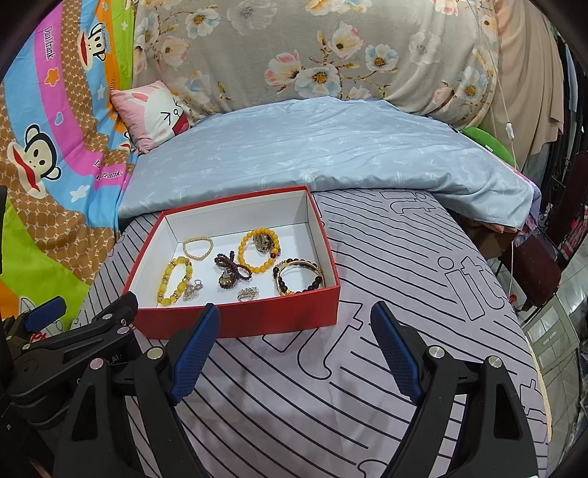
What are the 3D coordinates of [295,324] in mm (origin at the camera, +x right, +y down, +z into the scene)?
(0, 76, 216)

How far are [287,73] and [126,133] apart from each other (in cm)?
76.8

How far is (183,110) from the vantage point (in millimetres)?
881

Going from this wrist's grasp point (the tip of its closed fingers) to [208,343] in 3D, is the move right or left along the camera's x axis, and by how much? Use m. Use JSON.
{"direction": "left", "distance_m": 0.040}

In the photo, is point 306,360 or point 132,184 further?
point 132,184

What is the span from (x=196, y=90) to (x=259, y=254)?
1.055 m

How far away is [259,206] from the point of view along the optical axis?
1.077 ft

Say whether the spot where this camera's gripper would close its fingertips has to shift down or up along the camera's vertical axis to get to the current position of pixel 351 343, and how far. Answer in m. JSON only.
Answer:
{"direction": "down", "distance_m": 0.060}

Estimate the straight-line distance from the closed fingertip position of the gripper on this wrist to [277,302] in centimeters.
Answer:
5.8

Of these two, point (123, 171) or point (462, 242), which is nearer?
point (462, 242)

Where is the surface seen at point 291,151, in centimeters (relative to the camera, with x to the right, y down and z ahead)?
(-0.9, -22.6, 50.7)

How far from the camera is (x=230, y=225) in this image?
13.54 inches

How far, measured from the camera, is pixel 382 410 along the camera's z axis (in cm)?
15.5

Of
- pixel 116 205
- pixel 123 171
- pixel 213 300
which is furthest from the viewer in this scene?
pixel 123 171

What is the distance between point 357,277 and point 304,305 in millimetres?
103

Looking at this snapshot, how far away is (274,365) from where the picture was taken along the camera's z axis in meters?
0.201

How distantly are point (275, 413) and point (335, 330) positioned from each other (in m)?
0.104

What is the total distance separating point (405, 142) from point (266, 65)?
2.461 ft

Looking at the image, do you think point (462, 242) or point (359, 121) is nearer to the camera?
point (462, 242)

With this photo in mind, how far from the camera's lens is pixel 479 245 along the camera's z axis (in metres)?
0.462

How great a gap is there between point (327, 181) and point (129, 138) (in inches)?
31.48

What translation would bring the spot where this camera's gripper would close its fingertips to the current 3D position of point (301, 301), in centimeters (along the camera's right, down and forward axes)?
(0.4, 0.9, 5.9)

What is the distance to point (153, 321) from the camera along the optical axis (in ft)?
0.629

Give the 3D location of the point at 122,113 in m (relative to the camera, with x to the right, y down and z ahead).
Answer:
(-0.715, -0.556, 0.614)

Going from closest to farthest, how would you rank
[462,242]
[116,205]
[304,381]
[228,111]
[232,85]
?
[304,381], [462,242], [116,205], [232,85], [228,111]

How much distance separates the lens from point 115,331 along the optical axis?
78 millimetres

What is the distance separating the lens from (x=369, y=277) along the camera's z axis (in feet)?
0.874
